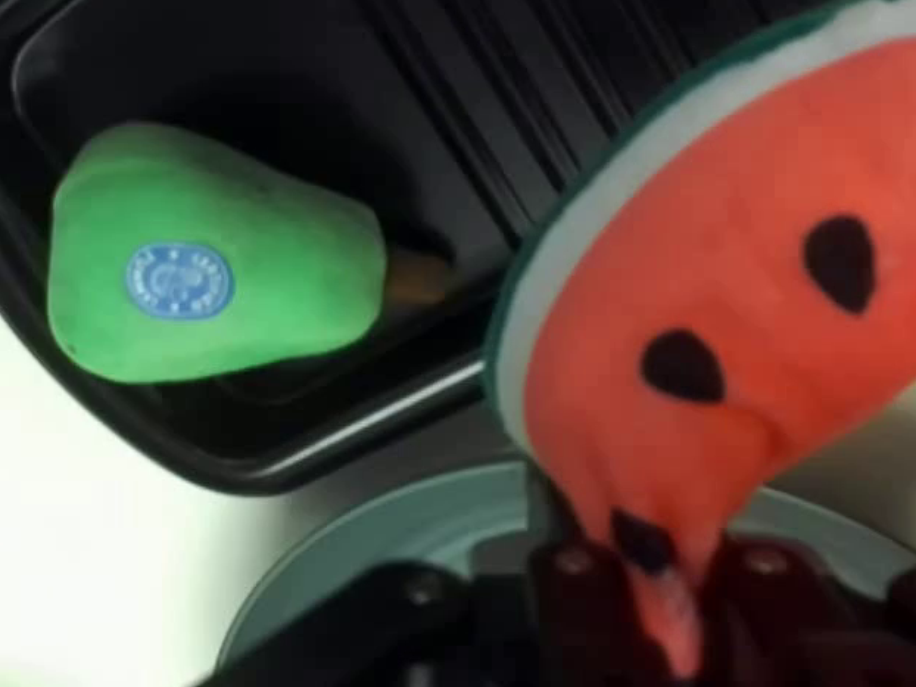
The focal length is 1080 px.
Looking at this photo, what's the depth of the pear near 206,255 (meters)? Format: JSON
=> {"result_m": 0.231}
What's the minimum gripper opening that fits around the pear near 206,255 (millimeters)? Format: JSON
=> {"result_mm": 48}
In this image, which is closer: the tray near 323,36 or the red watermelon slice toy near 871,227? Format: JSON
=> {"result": "red watermelon slice toy"}
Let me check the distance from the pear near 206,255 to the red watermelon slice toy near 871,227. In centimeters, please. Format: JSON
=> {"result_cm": 14.7}
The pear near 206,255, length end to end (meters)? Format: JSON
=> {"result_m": 0.091}
